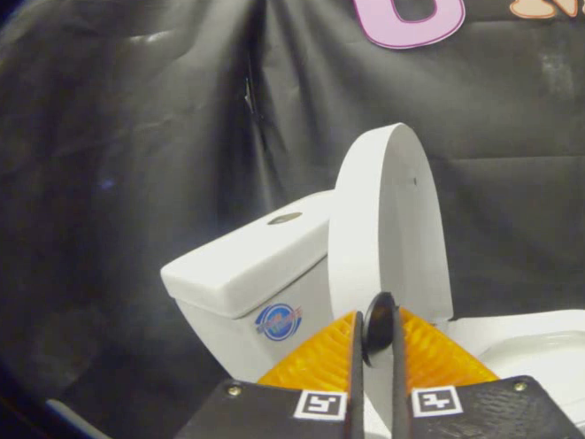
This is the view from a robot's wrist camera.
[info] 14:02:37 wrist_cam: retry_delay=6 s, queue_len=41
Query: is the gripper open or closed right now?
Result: it looks closed or nearly closed, with the fingers close together around a dark, rounded thing.
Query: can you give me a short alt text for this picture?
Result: a gripper reaches toward a white toilet with its lid up, in front of a dark sheet.
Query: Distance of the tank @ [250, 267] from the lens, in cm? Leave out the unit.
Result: 7.9
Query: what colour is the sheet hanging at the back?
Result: black or dark grey
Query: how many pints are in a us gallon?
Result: 8 pints
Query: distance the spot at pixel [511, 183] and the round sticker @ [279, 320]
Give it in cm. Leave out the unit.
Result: 18.4
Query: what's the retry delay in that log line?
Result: 6 s
